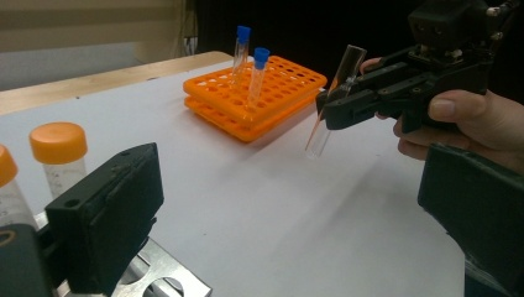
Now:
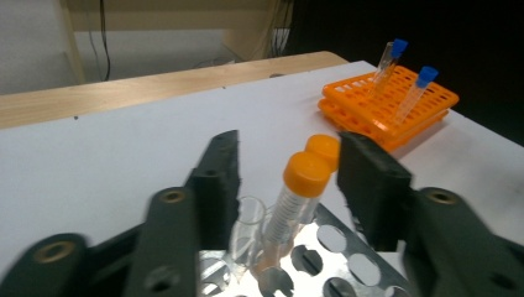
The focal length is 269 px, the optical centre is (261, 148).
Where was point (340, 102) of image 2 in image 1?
[201, 96]
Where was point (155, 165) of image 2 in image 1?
out of view
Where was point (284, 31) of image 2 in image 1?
[195, 39]
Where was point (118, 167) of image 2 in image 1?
out of view
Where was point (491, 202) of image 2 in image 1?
[353, 169]
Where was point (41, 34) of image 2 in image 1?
out of view
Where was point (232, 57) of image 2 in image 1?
hidden
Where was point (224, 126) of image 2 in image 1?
hidden
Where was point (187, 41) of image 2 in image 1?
[93, 59]
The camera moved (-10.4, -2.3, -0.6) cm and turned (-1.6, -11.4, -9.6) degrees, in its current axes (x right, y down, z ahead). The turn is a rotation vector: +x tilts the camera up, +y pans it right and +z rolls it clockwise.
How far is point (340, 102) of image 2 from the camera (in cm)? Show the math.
Match in image 1: (201, 96)
Lens distortion: small
Without the rotation = (201, 96) rotated by (1.6, 11.4, 9.6) degrees = (265, 85)
Disparity in x = 265 − 340 = -75 px
Pixels from centre = 265 − 261 = 4 px
Depth = (focal length × move right − pixels from centre × move ahead) ÷ disparity = (269 × (-10.4) − 4 × (-0.6)) ÷ (-75) = (-2797.6 − (-2.4)) ÷ (-75) = -2795.2 ÷ (-75) = 37.3 cm
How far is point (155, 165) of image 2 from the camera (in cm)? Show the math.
Match in image 1: out of view, so can't triangulate
Depth by eye ≈ 27.5 cm
